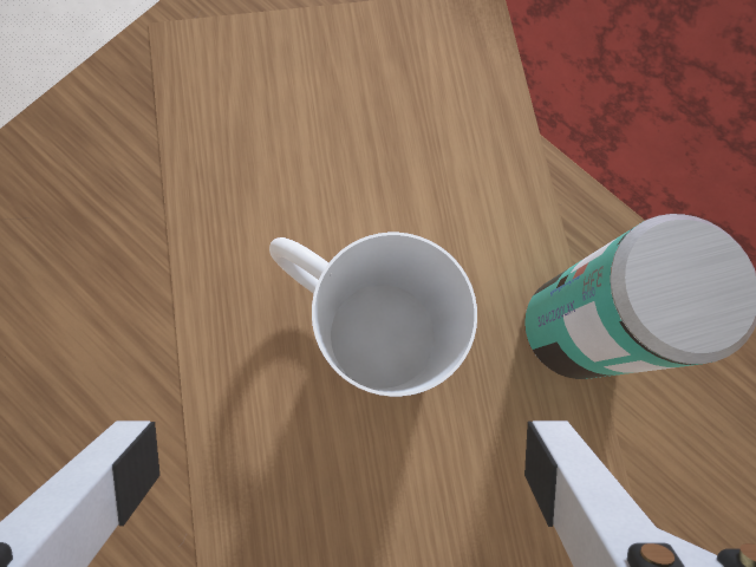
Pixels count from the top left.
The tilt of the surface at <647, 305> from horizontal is 0°.
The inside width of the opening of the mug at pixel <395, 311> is 7.5 centimeters.
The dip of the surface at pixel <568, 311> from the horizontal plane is 90°.
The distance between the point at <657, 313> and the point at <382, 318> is 16.1 centimeters.
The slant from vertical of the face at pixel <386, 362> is 90°.
